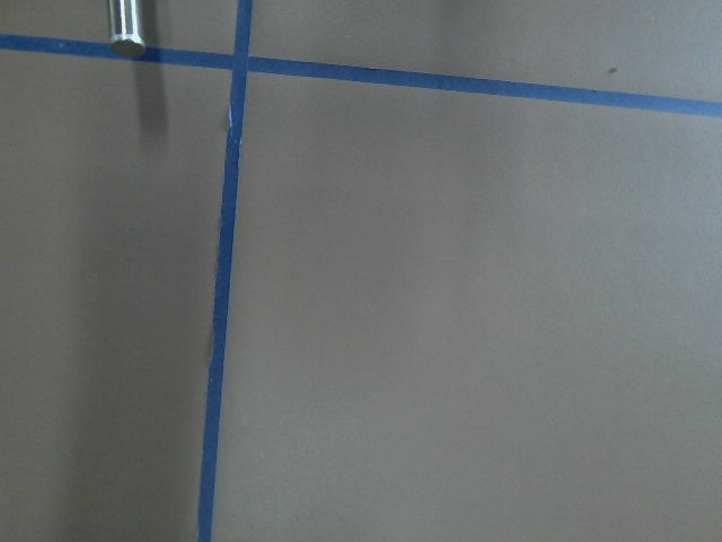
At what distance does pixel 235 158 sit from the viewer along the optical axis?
0.357 m

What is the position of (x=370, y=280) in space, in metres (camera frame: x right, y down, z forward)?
(0.006, 0.008, 0.364)

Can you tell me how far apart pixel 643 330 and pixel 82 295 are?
394mm

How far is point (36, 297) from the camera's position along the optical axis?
13.71 inches

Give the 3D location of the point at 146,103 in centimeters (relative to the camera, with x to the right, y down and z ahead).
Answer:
(-14.6, -11.2, 35.3)

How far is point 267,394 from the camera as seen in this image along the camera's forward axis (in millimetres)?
359

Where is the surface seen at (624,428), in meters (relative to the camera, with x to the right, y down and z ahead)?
(0.190, 0.115, 0.378)

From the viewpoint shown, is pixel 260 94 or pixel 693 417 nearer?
pixel 260 94

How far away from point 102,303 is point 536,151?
318 millimetres

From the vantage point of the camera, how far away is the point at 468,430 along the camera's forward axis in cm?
36.9

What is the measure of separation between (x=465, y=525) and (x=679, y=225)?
26.6 cm

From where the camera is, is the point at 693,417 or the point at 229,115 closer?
the point at 229,115

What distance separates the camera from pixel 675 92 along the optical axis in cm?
37.9

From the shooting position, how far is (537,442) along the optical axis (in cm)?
37.3

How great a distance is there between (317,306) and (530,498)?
0.673 feet

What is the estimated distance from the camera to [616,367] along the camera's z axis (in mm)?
377

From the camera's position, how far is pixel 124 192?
35.2 cm

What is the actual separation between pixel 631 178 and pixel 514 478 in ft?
0.757

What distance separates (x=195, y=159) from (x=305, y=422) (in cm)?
19.5

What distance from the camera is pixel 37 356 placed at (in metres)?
0.348
